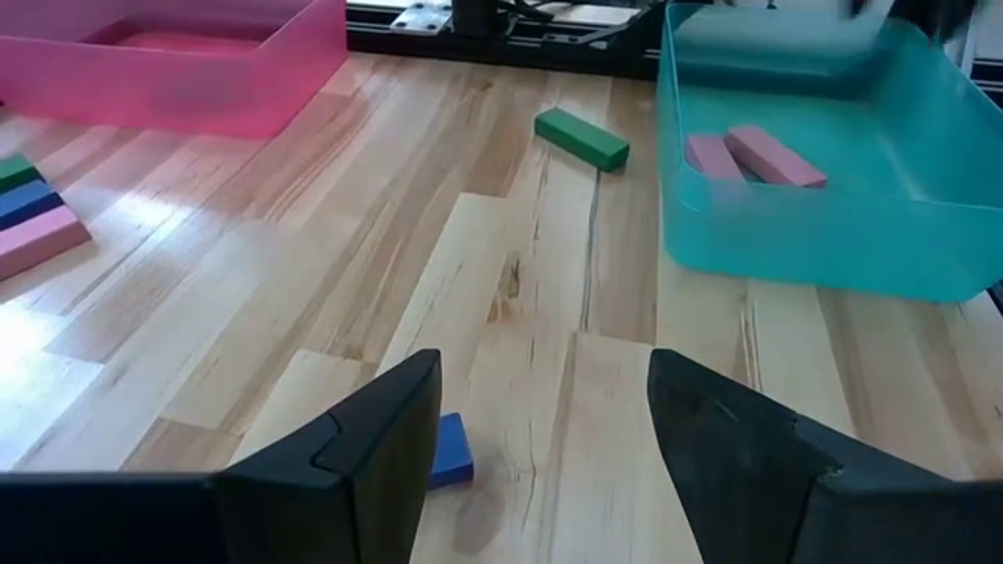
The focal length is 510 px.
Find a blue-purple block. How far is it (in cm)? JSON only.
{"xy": [450, 451], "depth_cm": 20.7}
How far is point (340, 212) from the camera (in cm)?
33.5
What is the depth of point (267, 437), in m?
0.22
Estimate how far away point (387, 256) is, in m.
0.31
